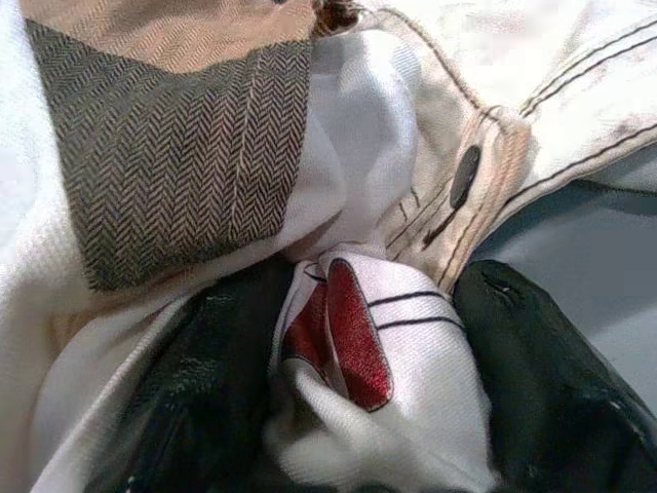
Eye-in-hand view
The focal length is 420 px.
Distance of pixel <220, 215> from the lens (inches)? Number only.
2.5

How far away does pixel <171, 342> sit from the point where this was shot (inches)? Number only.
2.6

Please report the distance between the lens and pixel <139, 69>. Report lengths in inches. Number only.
2.9

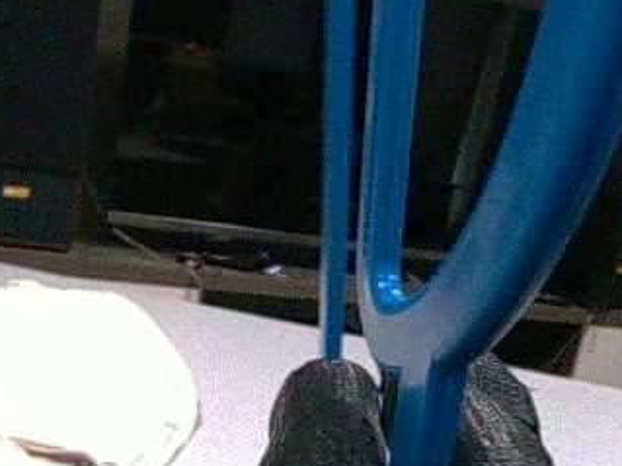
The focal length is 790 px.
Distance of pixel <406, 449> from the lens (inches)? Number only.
2.7

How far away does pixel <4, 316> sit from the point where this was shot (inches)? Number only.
26.2

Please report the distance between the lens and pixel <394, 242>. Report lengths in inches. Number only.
3.7

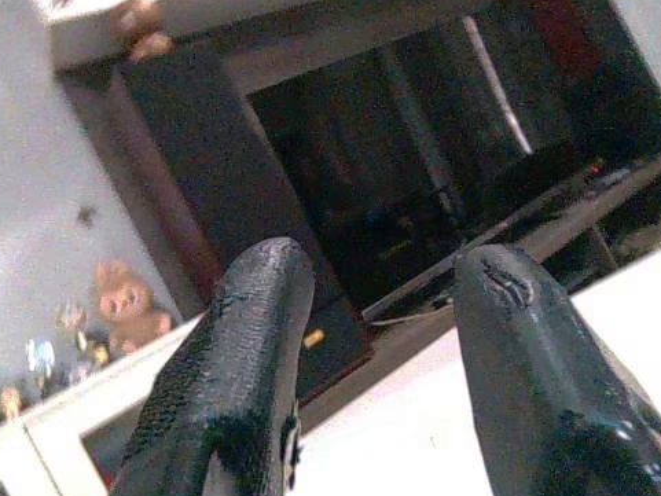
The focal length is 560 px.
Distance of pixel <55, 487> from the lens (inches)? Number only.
36.5

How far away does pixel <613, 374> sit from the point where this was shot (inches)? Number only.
2.5

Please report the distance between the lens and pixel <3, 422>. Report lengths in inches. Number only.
46.0

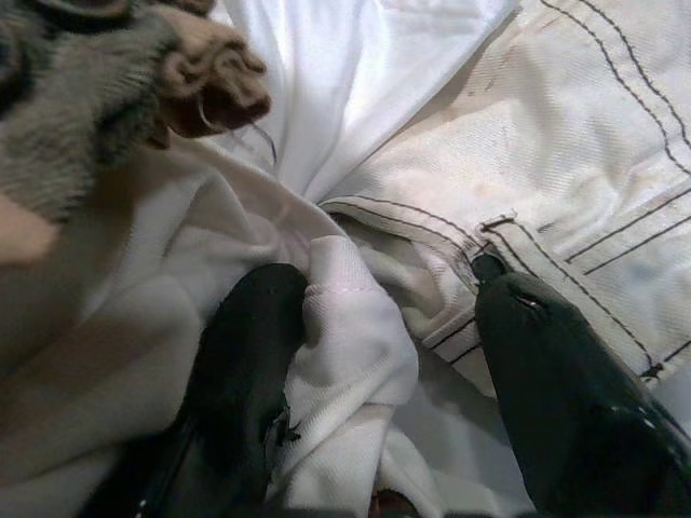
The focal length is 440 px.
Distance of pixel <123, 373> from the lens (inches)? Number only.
2.4

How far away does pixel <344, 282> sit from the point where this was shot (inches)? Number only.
3.5

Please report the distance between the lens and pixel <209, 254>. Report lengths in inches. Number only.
3.4

